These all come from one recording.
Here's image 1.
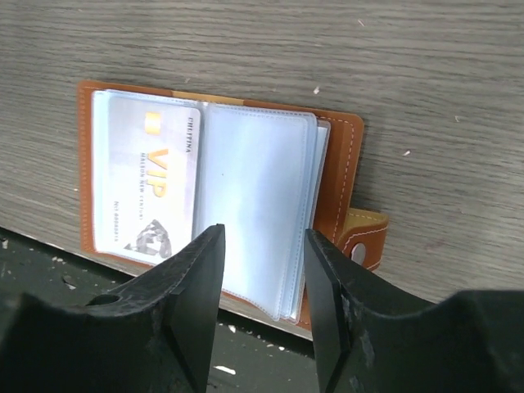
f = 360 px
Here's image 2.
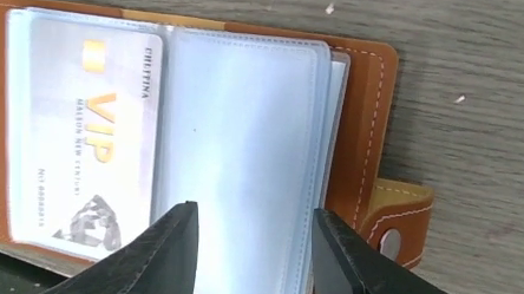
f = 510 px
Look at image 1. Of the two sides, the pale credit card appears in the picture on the left.
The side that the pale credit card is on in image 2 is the left.
